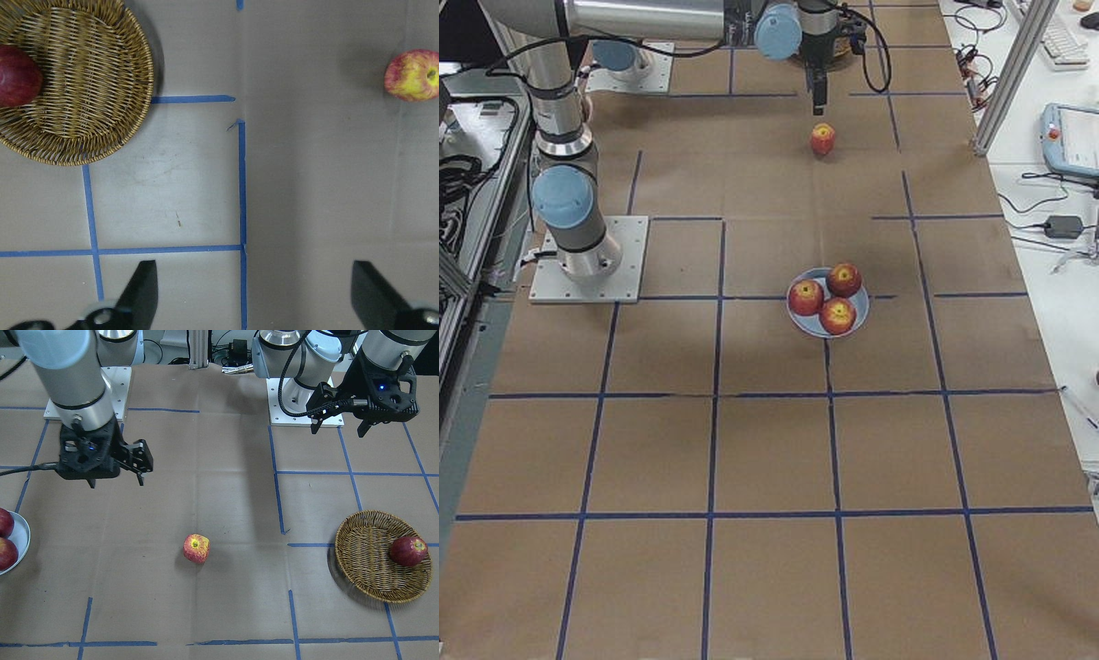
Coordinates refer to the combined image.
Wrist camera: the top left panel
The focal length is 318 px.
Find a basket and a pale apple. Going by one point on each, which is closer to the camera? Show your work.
Basket: pixel (104, 103), depth ≈ 45.5 cm
Pale apple: pixel (412, 75), depth ≈ 40.5 cm
Compare the depths: 40.5 < 45.5
Closer to the camera: pale apple
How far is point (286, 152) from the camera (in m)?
0.480
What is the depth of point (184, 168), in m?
0.482
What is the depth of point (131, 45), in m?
0.430
